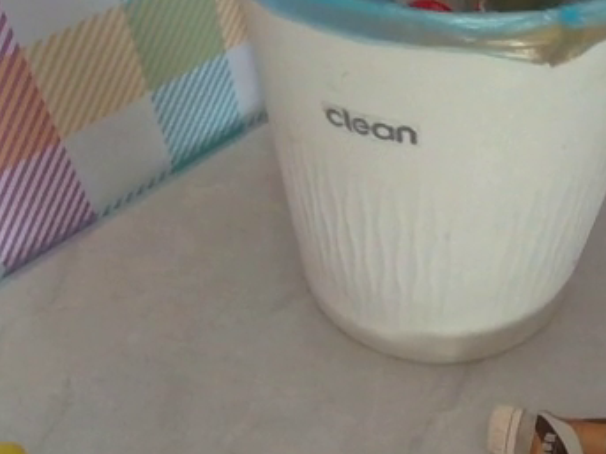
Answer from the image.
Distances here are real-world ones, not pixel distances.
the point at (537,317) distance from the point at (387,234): 16.4 cm
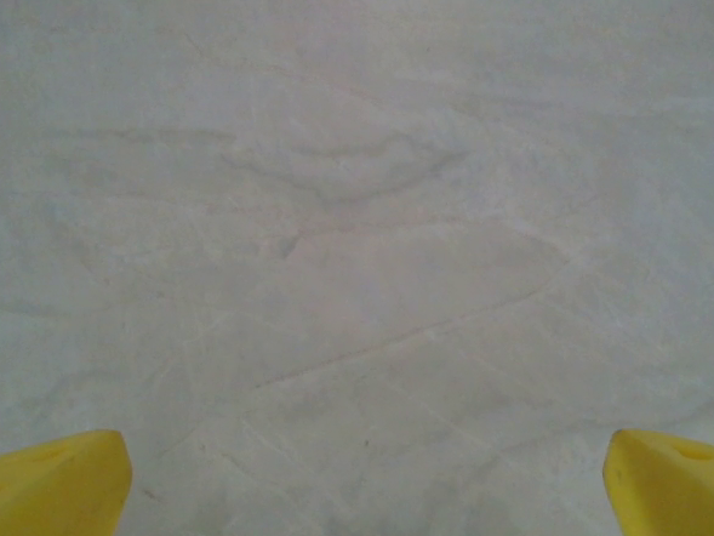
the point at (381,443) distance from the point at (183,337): 7.1 cm
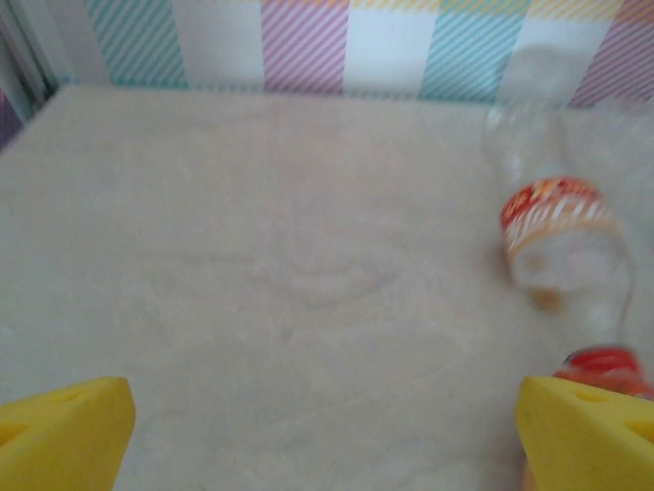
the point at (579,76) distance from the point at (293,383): 45.2 cm
